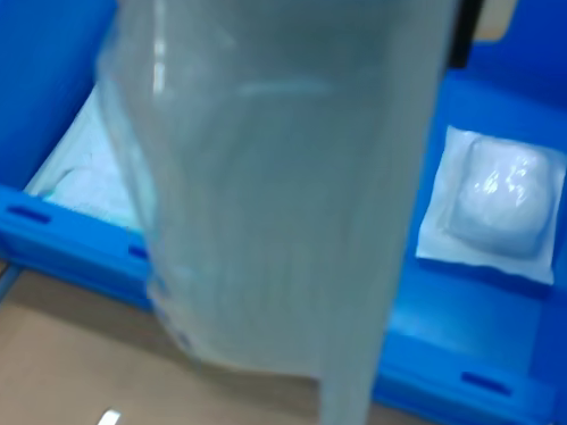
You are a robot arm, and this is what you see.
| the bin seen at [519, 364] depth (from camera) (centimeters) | 35 |
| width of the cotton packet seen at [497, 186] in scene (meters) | 0.07 |
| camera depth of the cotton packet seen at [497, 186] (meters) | 0.37 |
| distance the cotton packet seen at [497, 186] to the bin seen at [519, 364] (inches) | 4 |
